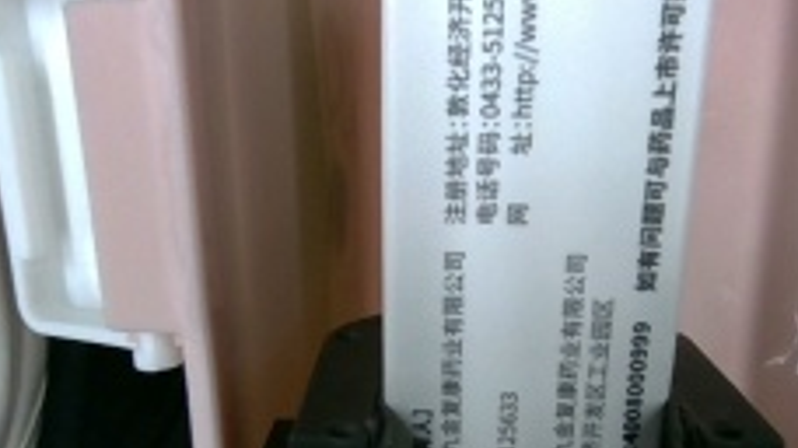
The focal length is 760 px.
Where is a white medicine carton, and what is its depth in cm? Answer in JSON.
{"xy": [533, 225], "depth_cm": 7.8}
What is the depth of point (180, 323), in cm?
7.9
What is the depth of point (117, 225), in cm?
7.6
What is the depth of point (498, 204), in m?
0.08
